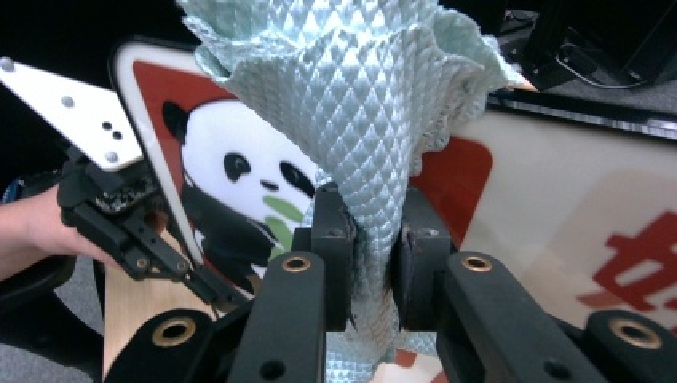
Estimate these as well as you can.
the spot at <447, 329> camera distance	0.072 metres
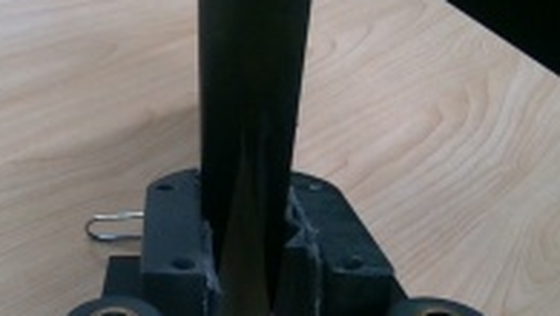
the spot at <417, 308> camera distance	0.079 metres
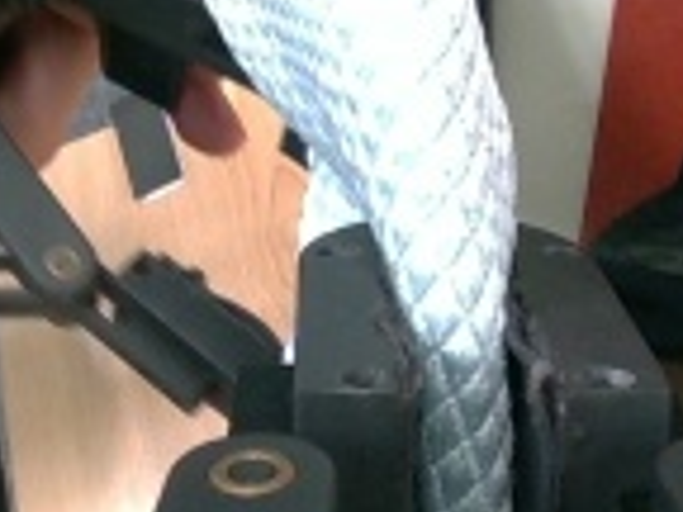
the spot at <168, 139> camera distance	0.396 metres
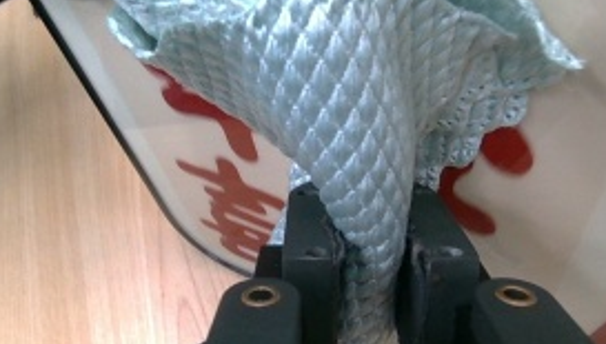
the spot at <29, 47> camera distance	0.317 metres
